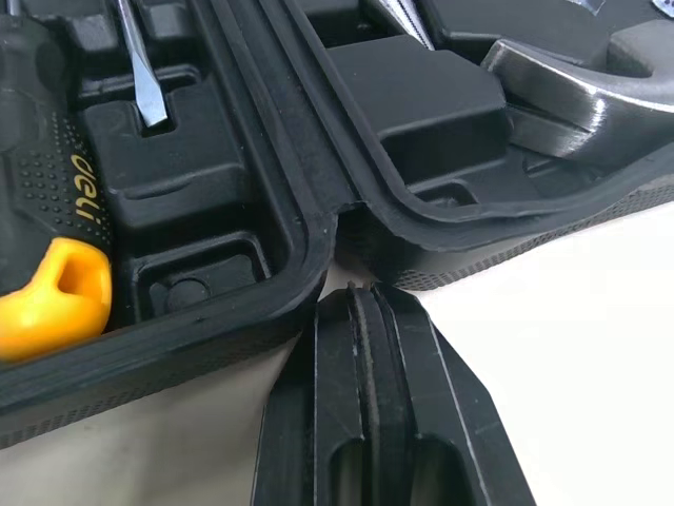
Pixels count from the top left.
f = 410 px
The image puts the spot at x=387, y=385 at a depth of 62 millimetres.
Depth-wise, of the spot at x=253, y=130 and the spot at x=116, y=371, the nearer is the spot at x=116, y=371.
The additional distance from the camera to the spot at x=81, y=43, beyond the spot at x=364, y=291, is 27 millimetres.
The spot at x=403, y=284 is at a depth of 97 millimetres.
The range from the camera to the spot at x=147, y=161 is 94 millimetres.
